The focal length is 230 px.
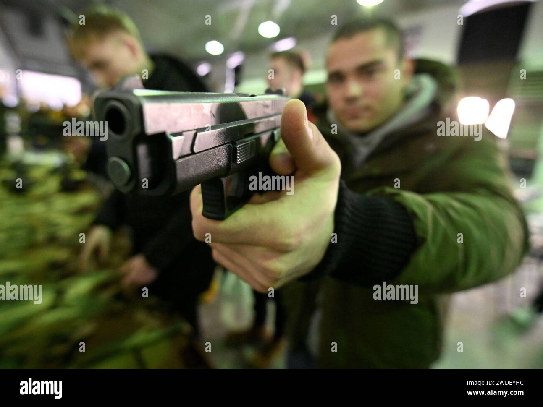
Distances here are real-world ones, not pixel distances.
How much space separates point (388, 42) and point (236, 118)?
0.50 m

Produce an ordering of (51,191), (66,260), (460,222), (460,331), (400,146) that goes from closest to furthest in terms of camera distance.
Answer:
1. (460,222)
2. (400,146)
3. (66,260)
4. (460,331)
5. (51,191)

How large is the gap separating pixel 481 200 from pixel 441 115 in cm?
20

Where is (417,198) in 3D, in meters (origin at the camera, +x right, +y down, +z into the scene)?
(0.26, -0.01, 0.41)

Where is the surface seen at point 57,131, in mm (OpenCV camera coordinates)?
(-2078, -704, 2249)

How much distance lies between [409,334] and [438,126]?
1.67 feet

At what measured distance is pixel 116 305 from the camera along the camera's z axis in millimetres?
690

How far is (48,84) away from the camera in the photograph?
1.63m

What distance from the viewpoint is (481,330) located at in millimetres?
1288

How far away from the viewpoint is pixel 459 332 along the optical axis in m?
1.27

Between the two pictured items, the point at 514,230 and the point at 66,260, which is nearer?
the point at 514,230

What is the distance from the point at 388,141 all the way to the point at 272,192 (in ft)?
1.08

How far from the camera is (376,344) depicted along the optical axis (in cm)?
60

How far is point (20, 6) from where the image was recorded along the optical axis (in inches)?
40.1

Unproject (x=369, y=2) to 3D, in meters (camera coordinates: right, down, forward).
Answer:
(0.27, -0.56, 0.65)

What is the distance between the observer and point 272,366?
3.24 feet

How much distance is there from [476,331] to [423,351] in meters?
1.06

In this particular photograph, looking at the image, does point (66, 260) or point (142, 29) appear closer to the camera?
point (142, 29)

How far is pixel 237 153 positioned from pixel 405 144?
1.36 feet

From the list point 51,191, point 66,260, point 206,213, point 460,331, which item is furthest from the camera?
point 51,191

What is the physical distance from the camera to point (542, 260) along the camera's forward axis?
1355mm

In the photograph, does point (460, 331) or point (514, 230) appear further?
point (460, 331)

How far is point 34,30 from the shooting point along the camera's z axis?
3.69 ft
